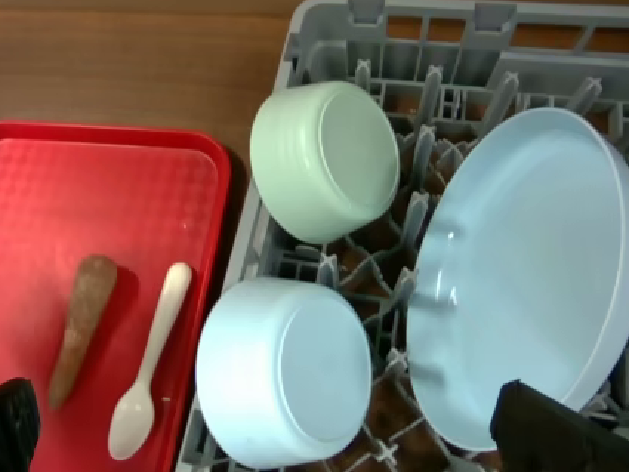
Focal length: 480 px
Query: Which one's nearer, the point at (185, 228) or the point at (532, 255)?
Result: When the point at (185, 228) and the point at (532, 255) are compared by distance to the camera, the closer is the point at (532, 255).
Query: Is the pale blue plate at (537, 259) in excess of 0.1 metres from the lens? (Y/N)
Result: Y
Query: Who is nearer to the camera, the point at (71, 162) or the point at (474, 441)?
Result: Of the point at (71, 162) and the point at (474, 441), the camera is closer to the point at (474, 441).
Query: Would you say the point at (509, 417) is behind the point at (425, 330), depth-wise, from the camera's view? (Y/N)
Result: N
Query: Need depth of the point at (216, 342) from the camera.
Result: The distance between the lens and the point at (216, 342) is 0.268 metres.
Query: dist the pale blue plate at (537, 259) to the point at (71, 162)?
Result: Taking depth into account, the pale blue plate at (537, 259) and the point at (71, 162) are 0.417 metres apart.
